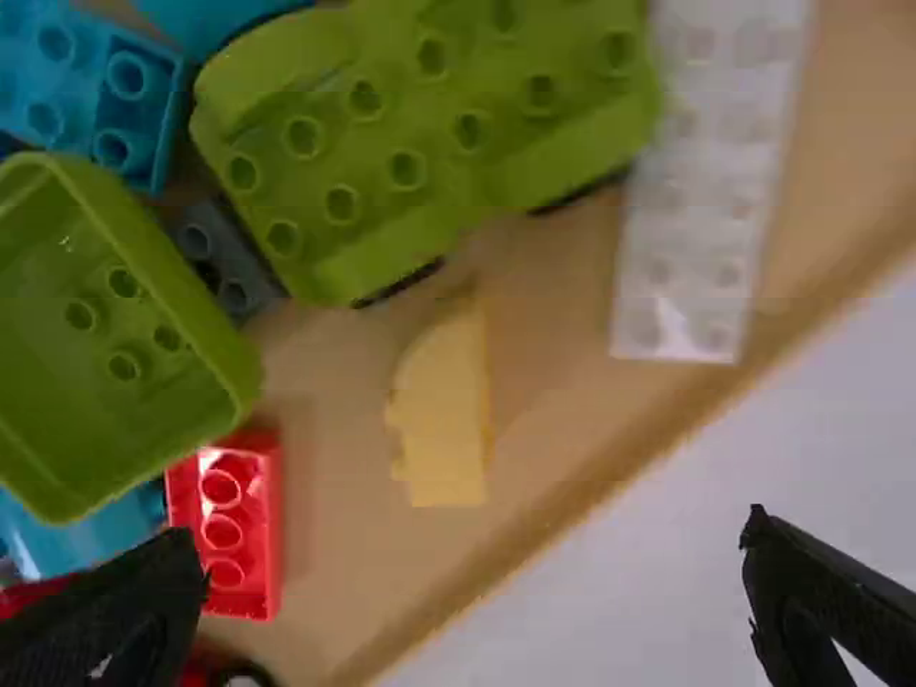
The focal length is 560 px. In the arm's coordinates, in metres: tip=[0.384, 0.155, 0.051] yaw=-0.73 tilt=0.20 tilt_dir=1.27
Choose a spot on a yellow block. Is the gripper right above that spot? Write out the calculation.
Yellow block: at (445, 407)
Going straight down, the gripper lands at: (487, 439)
Offset right in the image ≈ -0.010 m
Offset up in the image ≈ 0.008 m
Image right, in the arm's axes = (cos(yaw), sin(yaw)) = (cos(-0.73), sin(-0.73)) = (0.745, -0.667)
Image up, in the arm's axes = (-sin(yaw), cos(yaw)) = (0.667, 0.745)
Move = offset right × image right + offset up × image up = -0.010 × (0.745, -0.667) + 0.008 × (0.667, 0.745) = (-0.002, 0.013) m
Target = tip + move = (0.384, 0.155) + (-0.002, 0.013) = (0.382, 0.168) m
Length of the move = √((-0.002)² + 0.013²) = 0.013 m
Lined up (within 0.02 m)? 0.013 < 0.02, so yes
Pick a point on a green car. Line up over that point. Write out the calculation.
Green car: at (414, 129)
Going straight down, the gripper lands at: (487, 439)
Offset right in the image ≈ -0.016 m
Offset up in the image ≈ 0.072 m
Image right, in the arm's axes = (cos(yaw), sin(yaw)) = (cos(-0.73), sin(-0.73)) = (0.745, -0.667)
Image up, in the arm's axes = (-sin(yaw), cos(yaw)) = (0.667, 0.745)
Move = offset right × image right + offset up × image up = -0.016 × (0.745, -0.667) + 0.072 × (0.667, 0.745) = (0.036, 0.064) m
Target = tip + move = (0.384, 0.155) + (0.036, 0.064) = (0.420, 0.219) m
Length of the move = √(0.036² + 0.064²) = 0.073 m
Lined up to begin with (within 0.02 m)? 0.073 ≥ 0.02, so no
